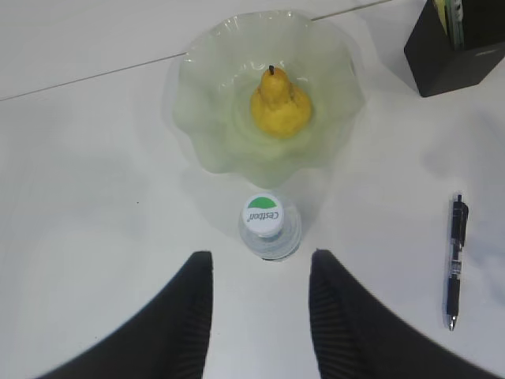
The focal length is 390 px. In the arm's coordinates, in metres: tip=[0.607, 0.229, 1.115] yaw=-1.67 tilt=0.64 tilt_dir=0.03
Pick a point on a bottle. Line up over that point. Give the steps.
Bottle: at (269, 221)
Going straight down, the gripper lands at: (282, 281)
Offset right in the picture ≈ -0.005 m
Offset up in the picture ≈ 0.043 m
Picture right, in the arm's axes = (cos(yaw), sin(yaw)) = (cos(-1.67), sin(-1.67)) = (-0.099, -0.995)
Picture up, in the arm's axes = (-sin(yaw), cos(yaw)) = (0.995, -0.099)
Move = offset right × picture right + offset up × picture up = -0.005 × (-0.099, -0.995) + 0.043 × (0.995, -0.099) = (0.043, 0.001) m
Target = tip + move = (0.607, 0.229) + (0.043, 0.001) = (0.650, 0.230) m
Distance to move = √(0.043² + 0.001²) = 0.043 m
Lined up to begin with (within 0.02 m)? 0.043 ≥ 0.02, so no
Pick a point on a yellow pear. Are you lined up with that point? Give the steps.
Yellow pear: at (281, 106)
Going straight down, the gripper lands at: (282, 281)
Offset right in the picture ≈ 0.002 m
Offset up in the picture ≈ 0.187 m
Picture right, in the arm's axes = (cos(yaw), sin(yaw)) = (cos(-1.67), sin(-1.67)) = (-0.099, -0.995)
Picture up, in the arm's axes = (-sin(yaw), cos(yaw)) = (0.995, -0.099)
Move = offset right × picture right + offset up × picture up = 0.002 × (-0.099, -0.995) + 0.187 × (0.995, -0.099) = (0.186, -0.021) m
Target = tip + move = (0.607, 0.229) + (0.186, -0.021) = (0.793, 0.208) m
Distance to move = √(0.186² + (-0.021)²) = 0.187 m
Lined up (within 0.02 m)? 0.187 ≥ 0.02, so no
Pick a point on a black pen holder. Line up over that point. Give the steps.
Black pen holder: at (443, 69)
Going straight down, the gripper lands at: (282, 281)
Offset right in the picture ≈ 0.175 m
Offset up in the picture ≈ 0.222 m
Picture right, in the arm's axes = (cos(yaw), sin(yaw)) = (cos(-1.67), sin(-1.67)) = (-0.099, -0.995)
Picture up, in the arm's axes = (-sin(yaw), cos(yaw)) = (0.995, -0.099)
Move = offset right × picture right + offset up × picture up = 0.175 × (-0.099, -0.995) + 0.222 × (0.995, -0.099) = (0.204, -0.196) m
Target = tip + move = (0.607, 0.229) + (0.204, -0.196) = (0.811, 0.033) m
Distance to move = √(0.204² + (-0.196)²) = 0.283 m
Lined up to begin with (within 0.02 m)? 0.283 ≥ 0.02, so no
